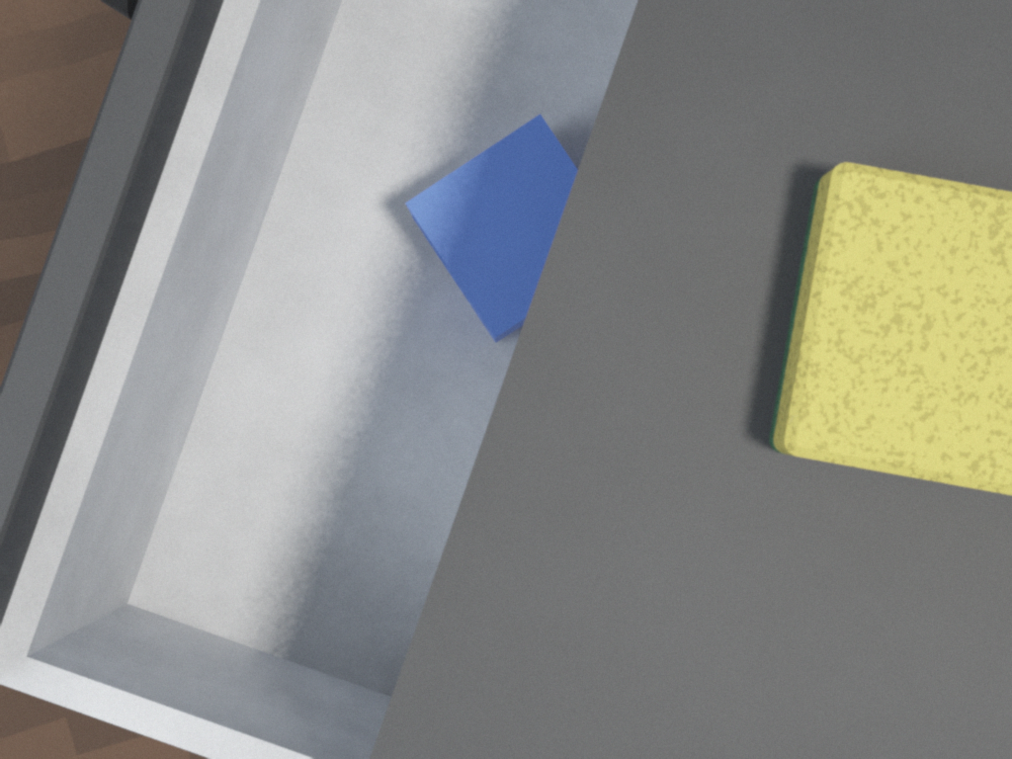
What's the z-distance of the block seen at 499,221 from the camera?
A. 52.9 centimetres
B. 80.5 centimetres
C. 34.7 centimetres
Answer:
A. 52.9 centimetres
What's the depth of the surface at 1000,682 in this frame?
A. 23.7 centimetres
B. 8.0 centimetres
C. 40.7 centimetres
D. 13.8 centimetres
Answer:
C. 40.7 centimetres
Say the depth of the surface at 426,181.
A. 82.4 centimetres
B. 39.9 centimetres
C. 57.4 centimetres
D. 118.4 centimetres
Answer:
C. 57.4 centimetres
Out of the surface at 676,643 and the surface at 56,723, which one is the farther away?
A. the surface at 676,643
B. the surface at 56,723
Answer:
B. the surface at 56,723
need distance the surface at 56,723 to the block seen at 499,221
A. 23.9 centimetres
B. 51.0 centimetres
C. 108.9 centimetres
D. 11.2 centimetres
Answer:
C. 108.9 centimetres
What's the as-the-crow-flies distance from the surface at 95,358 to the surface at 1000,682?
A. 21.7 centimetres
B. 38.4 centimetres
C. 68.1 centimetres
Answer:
A. 21.7 centimetres
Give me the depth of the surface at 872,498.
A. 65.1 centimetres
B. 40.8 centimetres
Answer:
B. 40.8 centimetres
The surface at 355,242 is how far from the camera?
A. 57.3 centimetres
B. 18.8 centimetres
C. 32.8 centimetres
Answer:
A. 57.3 centimetres
